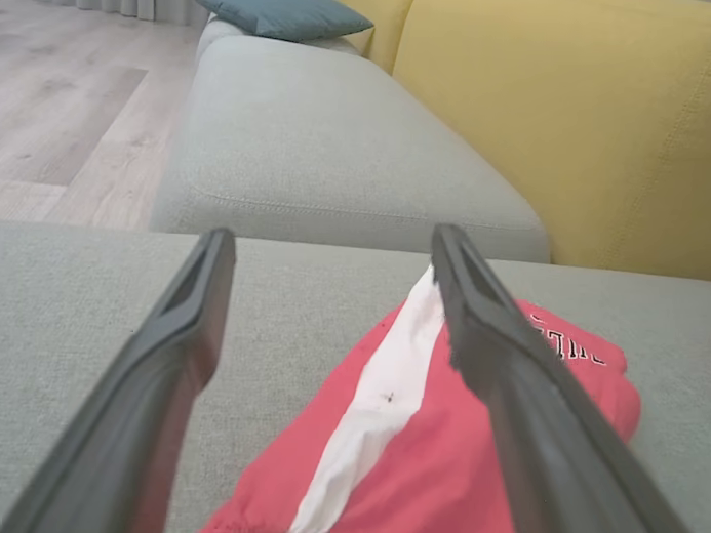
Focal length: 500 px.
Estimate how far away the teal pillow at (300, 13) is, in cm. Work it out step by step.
Real span ≈ 55.1 cm
Opposite edges: (208, 10), (363, 16)
Apparent span = √((363 − 208)² + (16 − 10)²) = 155 px
Distance = focal length × real span / apparent span = 500 × 55.1 / 155 = 177.7 cm
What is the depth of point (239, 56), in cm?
124.0
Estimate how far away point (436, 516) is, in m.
0.198
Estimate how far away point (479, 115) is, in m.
1.077
